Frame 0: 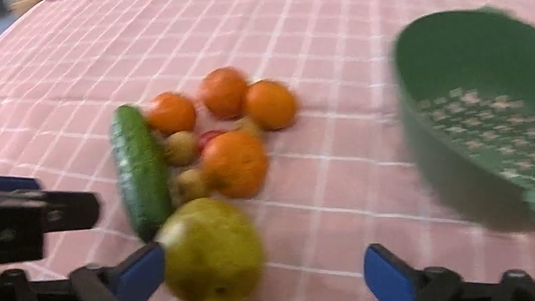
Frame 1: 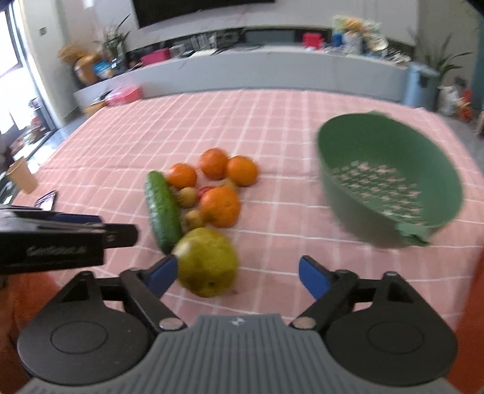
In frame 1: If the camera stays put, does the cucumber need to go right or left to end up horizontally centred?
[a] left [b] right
b

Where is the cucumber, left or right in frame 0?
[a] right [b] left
b

